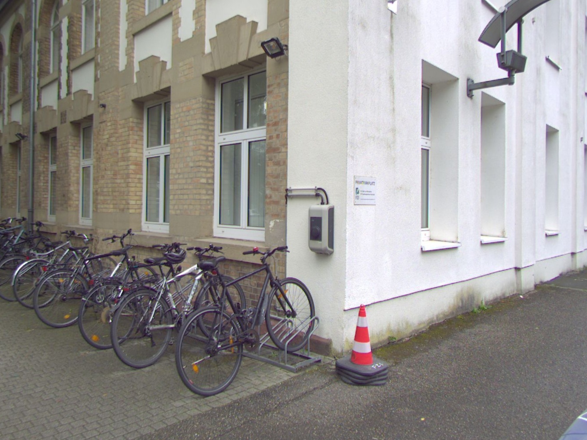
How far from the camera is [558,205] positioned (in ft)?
35.8

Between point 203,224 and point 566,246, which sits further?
point 566,246

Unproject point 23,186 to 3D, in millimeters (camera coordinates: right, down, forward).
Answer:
(-7436, -883, 11266)

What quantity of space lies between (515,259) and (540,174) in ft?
7.27

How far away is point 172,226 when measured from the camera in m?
6.66

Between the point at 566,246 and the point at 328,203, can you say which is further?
the point at 566,246

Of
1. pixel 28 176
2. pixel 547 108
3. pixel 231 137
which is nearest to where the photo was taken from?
pixel 231 137

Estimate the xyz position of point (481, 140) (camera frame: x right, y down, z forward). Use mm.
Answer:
(3277, -1370, 8180)

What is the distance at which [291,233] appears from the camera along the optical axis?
16.2ft

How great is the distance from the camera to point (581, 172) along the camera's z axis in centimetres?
1194

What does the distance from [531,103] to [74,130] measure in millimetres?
9455

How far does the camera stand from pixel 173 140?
6.58 meters

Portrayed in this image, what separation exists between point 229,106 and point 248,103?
0.28 metres

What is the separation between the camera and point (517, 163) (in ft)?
27.5

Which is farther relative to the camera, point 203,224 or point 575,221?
point 575,221

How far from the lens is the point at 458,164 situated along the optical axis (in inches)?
258

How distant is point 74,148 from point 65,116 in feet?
2.51

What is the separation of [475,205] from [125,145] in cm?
645

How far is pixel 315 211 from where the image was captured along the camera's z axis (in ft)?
14.8

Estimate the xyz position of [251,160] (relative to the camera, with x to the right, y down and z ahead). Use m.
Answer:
(-0.57, -0.77, 5.90)

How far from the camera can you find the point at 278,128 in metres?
5.19

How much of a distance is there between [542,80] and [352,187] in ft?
23.1

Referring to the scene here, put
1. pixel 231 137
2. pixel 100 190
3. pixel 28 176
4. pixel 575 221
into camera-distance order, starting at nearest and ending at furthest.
pixel 231 137 → pixel 100 190 → pixel 28 176 → pixel 575 221
